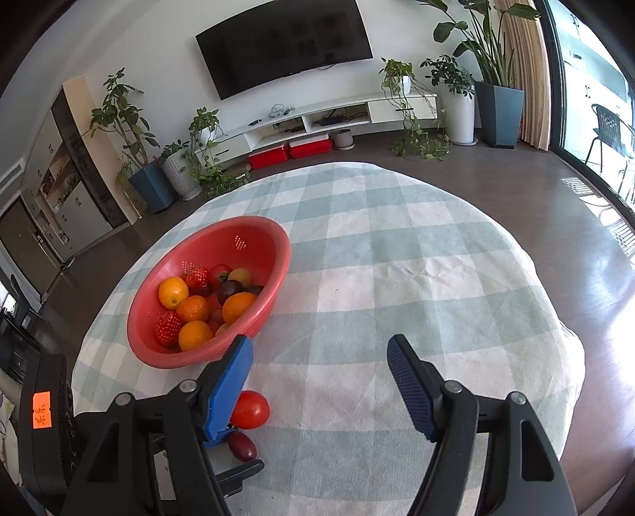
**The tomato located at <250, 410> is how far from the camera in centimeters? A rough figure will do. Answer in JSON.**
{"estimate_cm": 14}

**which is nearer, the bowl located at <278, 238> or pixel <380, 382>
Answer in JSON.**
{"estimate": "pixel <380, 382>"}

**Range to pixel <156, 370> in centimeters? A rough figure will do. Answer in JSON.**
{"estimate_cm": 21}

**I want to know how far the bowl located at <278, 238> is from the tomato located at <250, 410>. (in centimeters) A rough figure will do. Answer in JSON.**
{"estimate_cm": 15}

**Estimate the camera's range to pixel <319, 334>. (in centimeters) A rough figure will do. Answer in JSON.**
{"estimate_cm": 20}

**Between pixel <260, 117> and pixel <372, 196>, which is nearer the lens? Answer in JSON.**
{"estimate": "pixel <372, 196>"}

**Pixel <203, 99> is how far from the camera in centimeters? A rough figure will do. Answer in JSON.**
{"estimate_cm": 161}

